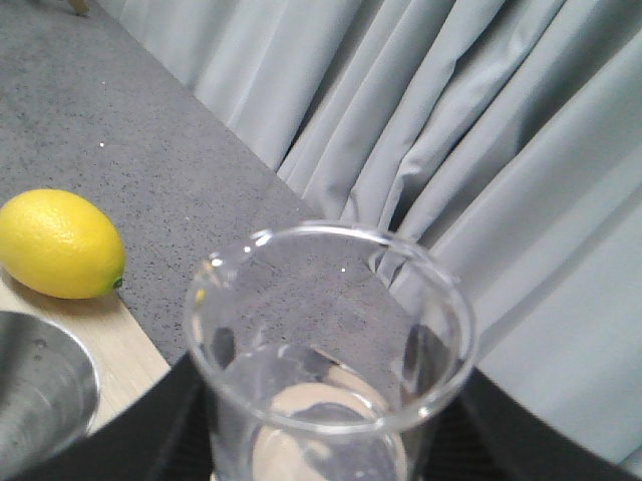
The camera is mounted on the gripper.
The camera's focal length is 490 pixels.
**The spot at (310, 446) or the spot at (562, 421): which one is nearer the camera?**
The spot at (310, 446) is closer to the camera.

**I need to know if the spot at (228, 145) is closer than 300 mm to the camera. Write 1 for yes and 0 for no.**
0

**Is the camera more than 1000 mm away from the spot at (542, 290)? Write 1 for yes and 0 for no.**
0

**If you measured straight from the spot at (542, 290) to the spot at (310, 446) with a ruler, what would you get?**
Just about 542 mm.

